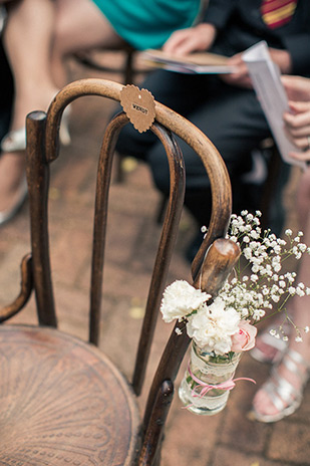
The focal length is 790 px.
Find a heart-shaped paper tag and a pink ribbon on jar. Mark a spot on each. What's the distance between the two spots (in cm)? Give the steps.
Heart-shaped paper tag: at (138, 106), depth: about 106.5 cm
Pink ribbon on jar: at (218, 386), depth: about 112.0 cm
Difference across the image: about 40.2 cm
Depth difference = 112.0 - 106.5 = 5.5 cm
Straight-line distance = sqrt(difference across the image^2 + depth difference^2) = sqrt(40.2^2 + 5.5^2) = 40.6 cm
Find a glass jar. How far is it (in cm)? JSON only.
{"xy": [208, 381], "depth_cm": 113.2}
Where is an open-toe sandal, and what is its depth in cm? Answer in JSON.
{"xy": [284, 389], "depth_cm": 174.2}
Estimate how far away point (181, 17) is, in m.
2.027
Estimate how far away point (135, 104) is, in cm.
106.8
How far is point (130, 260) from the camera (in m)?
2.187
